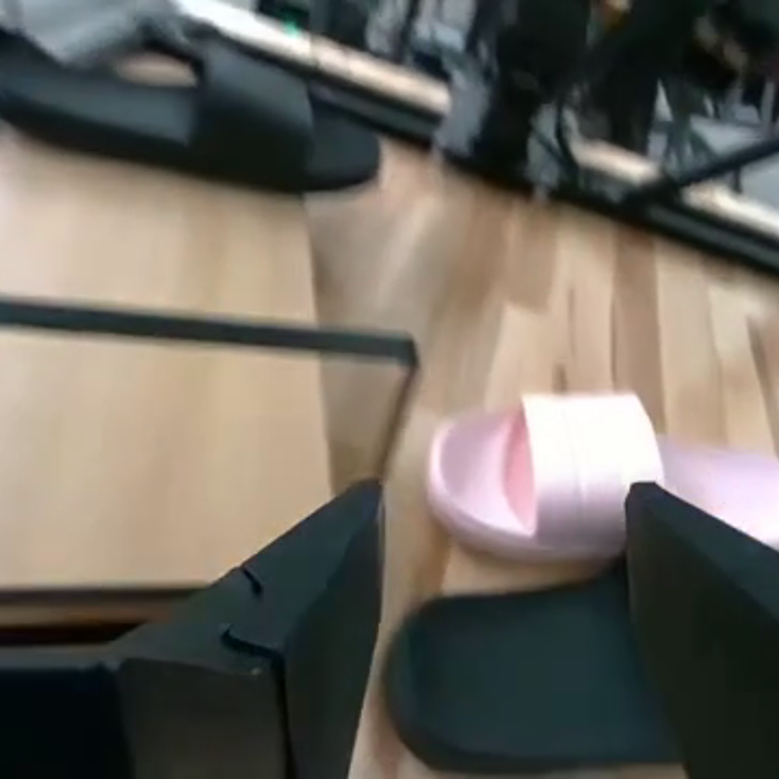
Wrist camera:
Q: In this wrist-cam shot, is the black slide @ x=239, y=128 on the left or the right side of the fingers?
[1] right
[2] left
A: 2
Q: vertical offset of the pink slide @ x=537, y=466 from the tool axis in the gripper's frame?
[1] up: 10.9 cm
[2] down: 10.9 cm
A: 2
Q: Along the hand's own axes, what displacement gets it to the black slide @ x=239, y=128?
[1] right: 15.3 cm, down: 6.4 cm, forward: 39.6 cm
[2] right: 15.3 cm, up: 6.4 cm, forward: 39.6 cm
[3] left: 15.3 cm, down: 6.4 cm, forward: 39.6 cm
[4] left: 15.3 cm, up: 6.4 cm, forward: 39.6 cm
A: 4
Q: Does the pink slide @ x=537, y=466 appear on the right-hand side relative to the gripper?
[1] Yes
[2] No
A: 1
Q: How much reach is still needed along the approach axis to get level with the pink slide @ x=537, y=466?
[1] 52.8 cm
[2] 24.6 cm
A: 2
